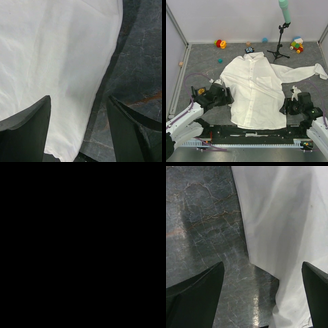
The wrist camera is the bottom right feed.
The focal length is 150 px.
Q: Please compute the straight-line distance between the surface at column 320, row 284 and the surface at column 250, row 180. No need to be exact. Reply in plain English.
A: I get 13 cm.
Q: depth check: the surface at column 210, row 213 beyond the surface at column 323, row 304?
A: yes
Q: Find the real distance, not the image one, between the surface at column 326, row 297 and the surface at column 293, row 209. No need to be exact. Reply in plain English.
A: About 13 cm, straight-line.
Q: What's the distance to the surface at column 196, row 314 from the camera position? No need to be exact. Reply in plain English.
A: 9 cm or so.
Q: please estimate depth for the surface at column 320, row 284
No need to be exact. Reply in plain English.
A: Maybe 9 cm.
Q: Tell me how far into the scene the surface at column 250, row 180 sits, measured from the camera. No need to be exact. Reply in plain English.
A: That's 16 cm.
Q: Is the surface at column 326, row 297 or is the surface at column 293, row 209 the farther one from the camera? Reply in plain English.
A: The surface at column 293, row 209 is the more distant one.
